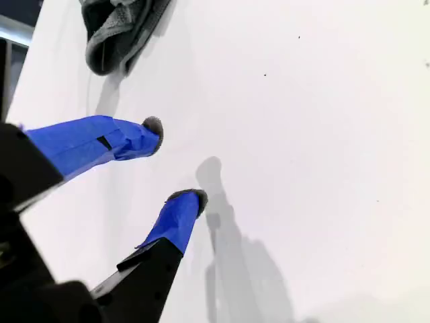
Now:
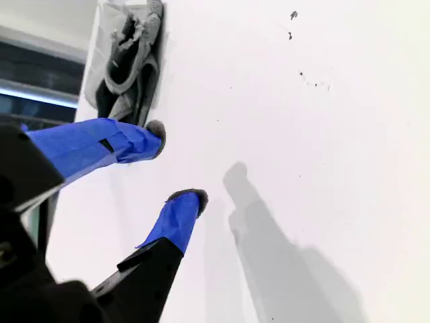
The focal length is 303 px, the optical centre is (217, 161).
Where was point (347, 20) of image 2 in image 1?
out of view
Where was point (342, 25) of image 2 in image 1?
out of view
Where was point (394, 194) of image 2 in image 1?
out of view
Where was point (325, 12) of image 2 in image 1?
out of view
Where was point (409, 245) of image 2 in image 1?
out of view
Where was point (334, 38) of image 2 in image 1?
out of view
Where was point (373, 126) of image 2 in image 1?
out of view
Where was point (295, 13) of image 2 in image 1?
out of view
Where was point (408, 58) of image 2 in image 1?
out of view
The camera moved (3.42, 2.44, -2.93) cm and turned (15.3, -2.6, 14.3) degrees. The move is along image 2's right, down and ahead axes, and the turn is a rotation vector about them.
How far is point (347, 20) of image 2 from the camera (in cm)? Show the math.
In image 1: out of view, so can't triangulate
Depth ≈ 11.3 cm
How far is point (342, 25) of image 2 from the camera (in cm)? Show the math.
In image 1: out of view, so can't triangulate
Depth ≈ 11.5 cm
